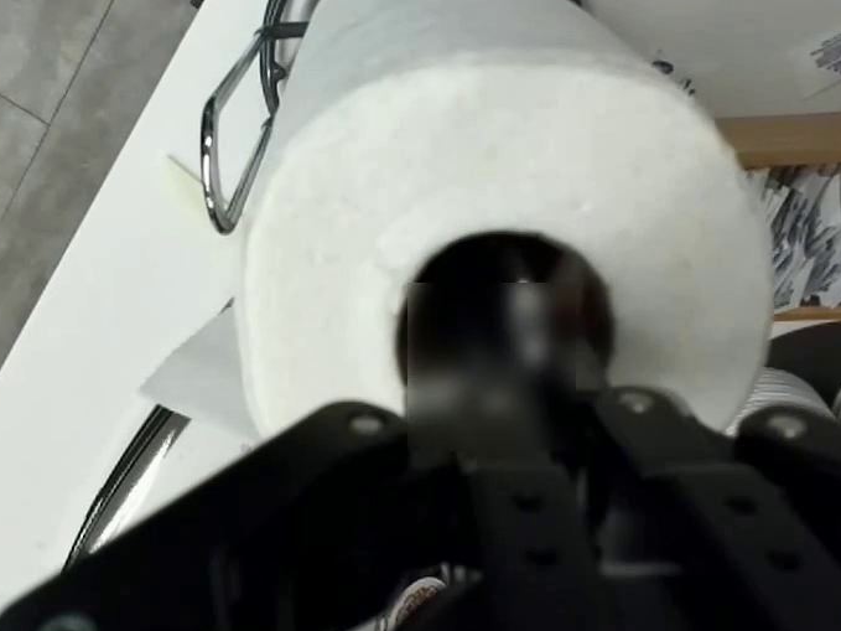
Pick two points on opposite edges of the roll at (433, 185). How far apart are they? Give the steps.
True size ≈ 8.8 cm
Edge pixels: (254, 190), (746, 178)
Size in pixels = √((746 - 254)² + (190 - 178)²) = 492 px
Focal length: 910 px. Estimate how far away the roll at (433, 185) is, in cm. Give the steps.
Distance from the camera = focal length · true size / size in pixels = 910 · 8.8 / 492 = 16.3 cm
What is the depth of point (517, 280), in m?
0.17
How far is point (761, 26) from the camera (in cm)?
45.5
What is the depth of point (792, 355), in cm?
50.1
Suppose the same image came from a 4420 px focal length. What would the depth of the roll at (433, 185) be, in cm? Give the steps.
Distance from the camera = focal length · true size / size in pixels = 4420 · 8.8 / 492 = 79.1 cm
